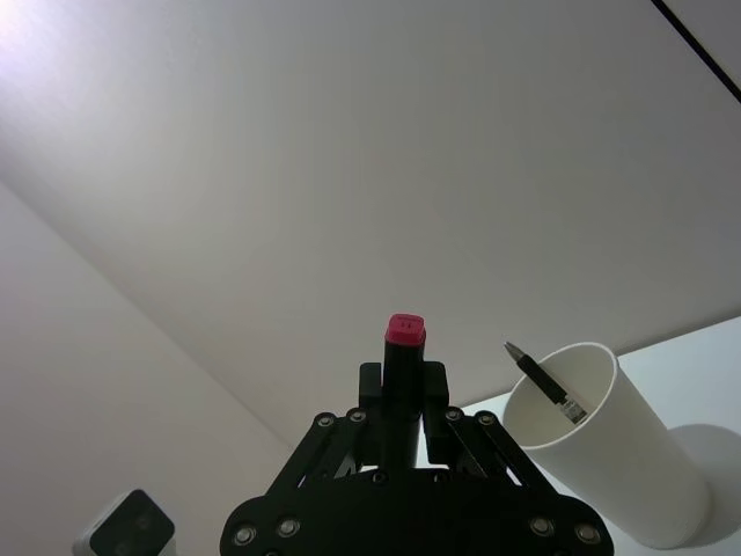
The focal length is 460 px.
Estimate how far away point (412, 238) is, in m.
0.50
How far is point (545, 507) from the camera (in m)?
0.10
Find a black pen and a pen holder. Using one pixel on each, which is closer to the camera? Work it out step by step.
Black pen: at (549, 387), depth ≈ 32.0 cm
Pen holder: at (618, 458), depth ≈ 25.9 cm
Depths: 25.9 < 32.0
Closer to the camera: pen holder
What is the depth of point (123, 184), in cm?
70.8
